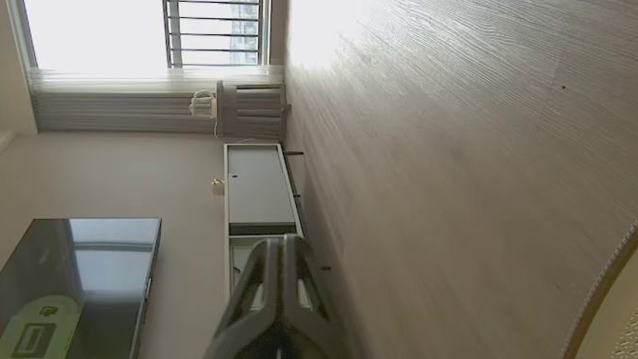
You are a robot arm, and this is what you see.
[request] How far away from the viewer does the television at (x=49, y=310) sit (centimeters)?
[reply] Approx. 188.6 cm
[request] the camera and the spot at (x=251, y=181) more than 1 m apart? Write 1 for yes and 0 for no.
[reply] 1
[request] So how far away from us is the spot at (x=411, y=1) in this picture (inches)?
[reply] Approx. 47.8 in
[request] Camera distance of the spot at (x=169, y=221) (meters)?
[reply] Approx. 2.592 m
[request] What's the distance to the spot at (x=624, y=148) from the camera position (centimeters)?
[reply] Approx. 59.9 cm
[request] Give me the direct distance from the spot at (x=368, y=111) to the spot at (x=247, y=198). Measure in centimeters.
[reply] Approx. 86.6 cm
